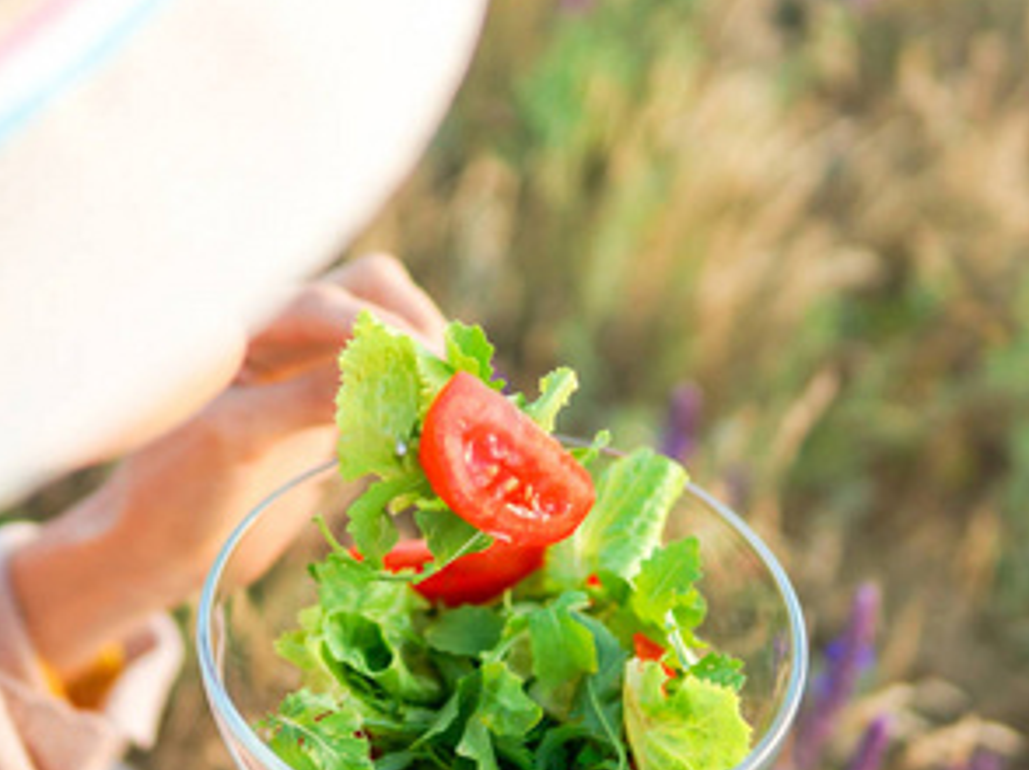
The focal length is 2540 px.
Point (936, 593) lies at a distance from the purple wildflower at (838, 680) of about 32cm.
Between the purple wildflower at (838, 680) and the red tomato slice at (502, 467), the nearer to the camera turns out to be the red tomato slice.
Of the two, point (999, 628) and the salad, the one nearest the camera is the salad.
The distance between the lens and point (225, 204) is 45cm.
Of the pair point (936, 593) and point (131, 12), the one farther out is point (936, 593).
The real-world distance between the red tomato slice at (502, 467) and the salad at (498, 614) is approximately 4cm.
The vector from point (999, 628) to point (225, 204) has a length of 84cm.
